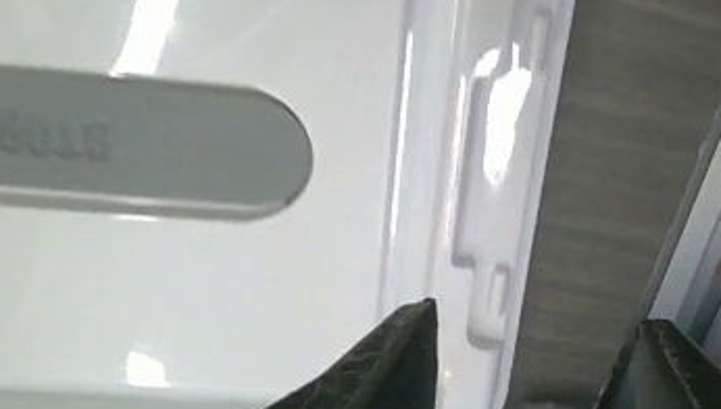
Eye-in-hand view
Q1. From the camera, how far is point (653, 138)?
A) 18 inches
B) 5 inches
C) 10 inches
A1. C) 10 inches

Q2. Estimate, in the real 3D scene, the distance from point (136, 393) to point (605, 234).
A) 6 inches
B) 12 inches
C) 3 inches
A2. A) 6 inches

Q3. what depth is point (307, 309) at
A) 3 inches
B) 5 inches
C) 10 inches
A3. C) 10 inches

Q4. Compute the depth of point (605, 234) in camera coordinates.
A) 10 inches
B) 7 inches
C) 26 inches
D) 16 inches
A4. A) 10 inches

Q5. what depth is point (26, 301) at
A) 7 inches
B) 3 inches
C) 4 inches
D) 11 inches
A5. D) 11 inches

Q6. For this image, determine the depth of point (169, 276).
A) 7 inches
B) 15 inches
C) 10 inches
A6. C) 10 inches

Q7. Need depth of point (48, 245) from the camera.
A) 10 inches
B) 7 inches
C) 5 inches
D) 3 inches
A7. A) 10 inches

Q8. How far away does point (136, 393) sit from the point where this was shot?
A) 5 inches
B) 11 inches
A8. B) 11 inches

